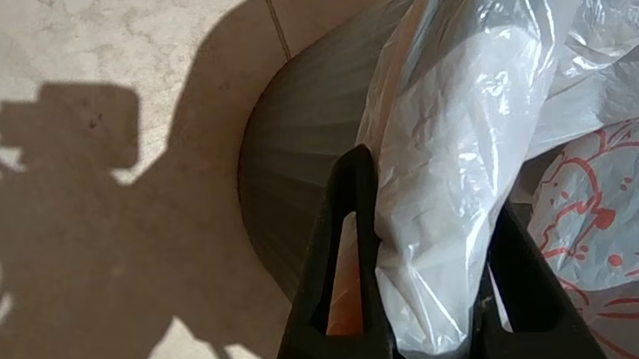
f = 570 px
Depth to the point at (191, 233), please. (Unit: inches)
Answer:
14.2
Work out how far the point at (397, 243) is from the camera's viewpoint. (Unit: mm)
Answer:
89
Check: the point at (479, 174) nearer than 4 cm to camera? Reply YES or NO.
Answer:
NO
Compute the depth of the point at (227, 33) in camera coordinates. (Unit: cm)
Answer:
36.2
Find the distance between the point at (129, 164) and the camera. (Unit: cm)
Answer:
35.0
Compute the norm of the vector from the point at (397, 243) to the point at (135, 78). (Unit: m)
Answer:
0.294
